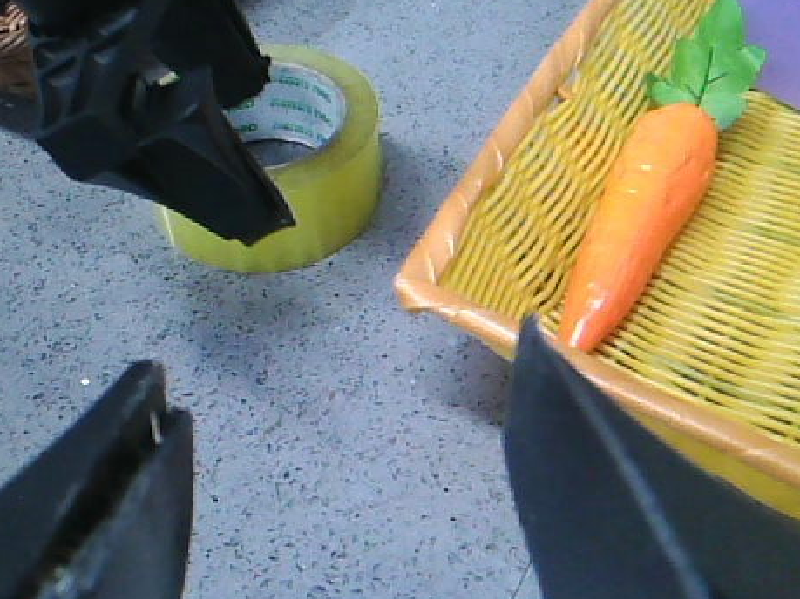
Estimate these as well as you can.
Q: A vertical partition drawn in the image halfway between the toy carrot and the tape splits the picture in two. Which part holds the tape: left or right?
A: Left
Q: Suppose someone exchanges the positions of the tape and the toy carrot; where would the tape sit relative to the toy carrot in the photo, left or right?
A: Right
